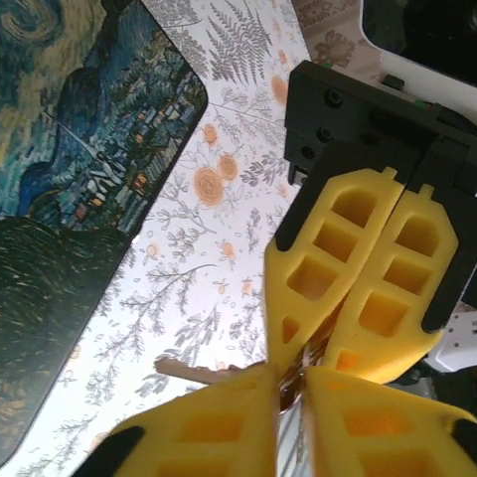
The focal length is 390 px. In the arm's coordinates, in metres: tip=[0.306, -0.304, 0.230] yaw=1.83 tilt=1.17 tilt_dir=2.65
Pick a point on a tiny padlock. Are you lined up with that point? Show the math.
Tiny padlock: pixel (290, 386)
Spot straight below the gripper: (287, 380)
Offset right in the picture ≈ 0.003 m
Offset up in the picture ≈ -0.002 m
Picture right, in the arm's axes = (cos(yaw), sin(yaw)) = (cos(1.83), sin(1.83)) = (-0.256, 0.967)
Picture up, in the arm's axes = (-sin(yaw), cos(yaw)) = (-0.967, -0.256)
Move = offset right * picture right + offset up * picture up = 0.003 * (-0.256, 0.967) + (-0.002) * (-0.967, -0.256) = (0.001, 0.003) m
Target = tip + move = (0.306, -0.304) + (0.001, 0.003) = (0.307, -0.301) m
Distance to move = sqrt(0.001^2 + 0.003^2) = 0.003 m
Lined up (within 0.02 m)? 0.003 < 0.02, so yes
